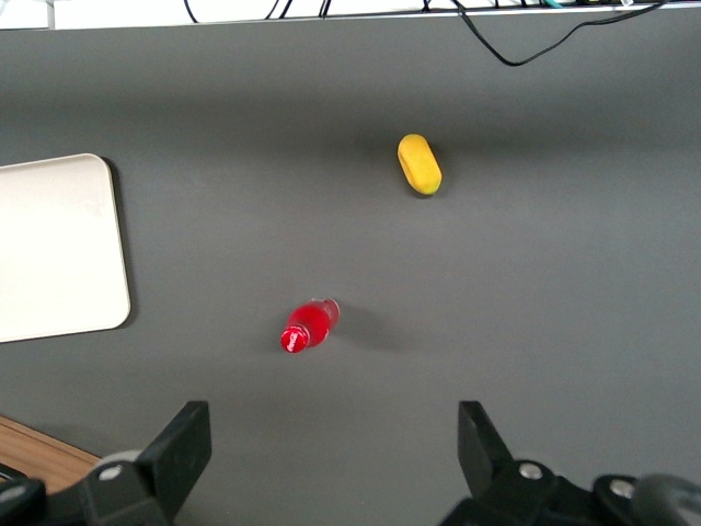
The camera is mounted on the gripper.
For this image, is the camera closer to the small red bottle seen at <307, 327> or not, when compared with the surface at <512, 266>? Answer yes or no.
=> yes
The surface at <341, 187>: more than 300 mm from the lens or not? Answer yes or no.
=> yes
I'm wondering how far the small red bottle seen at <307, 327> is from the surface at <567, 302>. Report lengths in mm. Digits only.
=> 373
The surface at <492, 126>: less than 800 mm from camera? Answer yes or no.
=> yes
